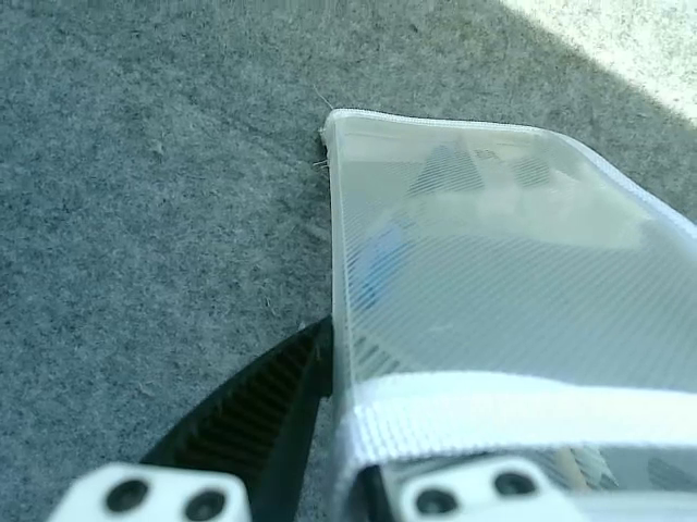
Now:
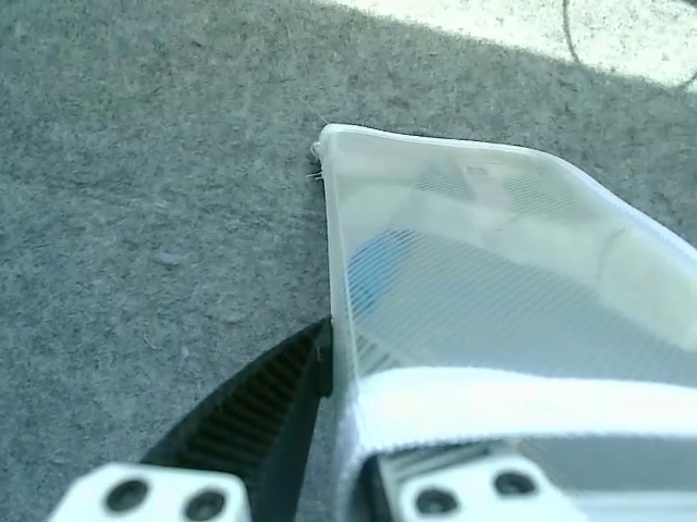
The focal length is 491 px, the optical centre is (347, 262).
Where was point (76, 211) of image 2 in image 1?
[242, 156]
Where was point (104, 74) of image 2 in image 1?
[312, 28]
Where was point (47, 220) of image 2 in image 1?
[210, 155]
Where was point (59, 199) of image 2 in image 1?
[229, 138]
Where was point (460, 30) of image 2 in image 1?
[674, 101]
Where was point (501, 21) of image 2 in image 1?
out of view
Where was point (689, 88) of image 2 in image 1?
out of view
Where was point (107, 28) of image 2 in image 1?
out of view
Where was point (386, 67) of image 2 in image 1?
[590, 113]
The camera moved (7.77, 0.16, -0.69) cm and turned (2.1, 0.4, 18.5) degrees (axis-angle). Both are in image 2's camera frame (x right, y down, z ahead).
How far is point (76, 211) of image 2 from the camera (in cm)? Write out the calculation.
Match in image 1: (242, 156)
Lens distortion: small
Corrected for the turn = (242, 156) rotated by (-2.1, -0.4, -18.5) degrees = (214, 213)
Disparity in x = 214 - 76 = 138 px
Pixels from centre = 214 - 347 = -133 px
Depth = (focal length · move right - pixels from centre · move ahead) / disparity = (491 · 7.77 - (-133) · (-0.69)) / 138 = (3815.07 - 91.77) / 138 = 3723.3 / 138 = 27.0 cm
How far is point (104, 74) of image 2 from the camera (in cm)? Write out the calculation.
Match in image 1: (312, 28)
Lens distortion: small
Corrected for the turn = (312, 28) rotated by (-2.1, -0.4, -18.5) degrees = (241, 72)
Disparity in x = 241 - 104 = 137 px
Pixels from centre = 241 - 347 = -106 px
Depth = (focal length · move right - pixels from centre · move ahead) / disparity = (491 · 7.77 - (-106) · (-0.69)) / 137 = (3815.07 - 73.14) / 137 = 3741.93 / 137 = 27.3 cm
